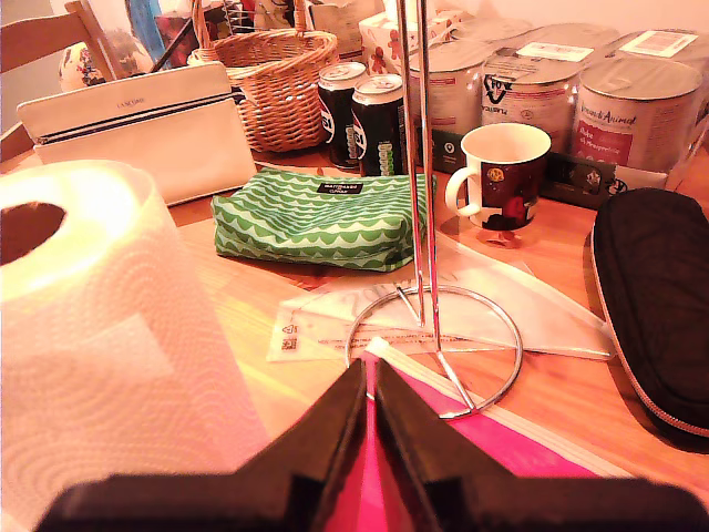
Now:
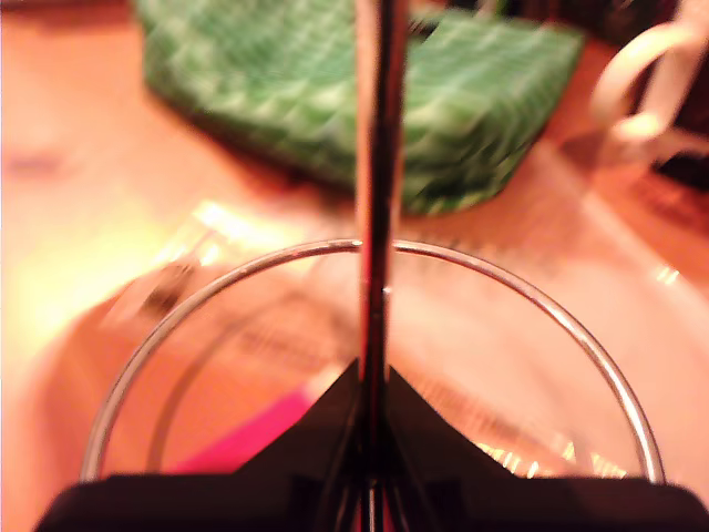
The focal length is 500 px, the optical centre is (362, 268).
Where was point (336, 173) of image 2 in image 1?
[344, 261]
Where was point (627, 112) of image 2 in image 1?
[463, 204]
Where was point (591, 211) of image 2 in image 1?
[461, 250]
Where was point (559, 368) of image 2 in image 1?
[466, 311]
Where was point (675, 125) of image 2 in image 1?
[483, 206]
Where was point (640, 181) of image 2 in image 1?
[480, 233]
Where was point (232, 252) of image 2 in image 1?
[305, 309]
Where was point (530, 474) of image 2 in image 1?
[465, 348]
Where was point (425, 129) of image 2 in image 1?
[381, 231]
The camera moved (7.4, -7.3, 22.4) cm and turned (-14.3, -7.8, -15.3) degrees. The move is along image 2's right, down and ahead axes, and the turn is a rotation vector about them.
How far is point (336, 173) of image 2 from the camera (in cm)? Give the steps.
Same point in image 1: (344, 261)
Lens distortion: small
Corrected for the turn = (344, 261) rotated by (14.3, 7.8, 15.3) degrees = (432, 139)
Disparity in x = 432 - 336 = 96 px
Pixels from centre = 432 - 362 = 70 px
Depth = (focal length × move right - pixels from centre × move ahead) / disparity = (500 × 7.4 - 70 × 22.4) / 96 = (3700 - 1568) / 96 = 2132 / 96 = 22.2 cm
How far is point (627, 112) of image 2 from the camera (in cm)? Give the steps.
Same point in image 1: (463, 204)
Lens distortion: small
Corrected for the turn = (463, 204) rotated by (14.3, 7.8, 15.3) degrees = (577, 109)
Disparity in x = 577 - 627 = -50 px
Pixels from centre = 577 - 362 = 215 px
Depth = (focal length × move right - pixels from centre × move ahead) / disparity = (500 × 7.4 - 215 × 22.4) / (-50) = (3700 - 4816) / (-50) = -1116 / (-50) = 22.3 cm
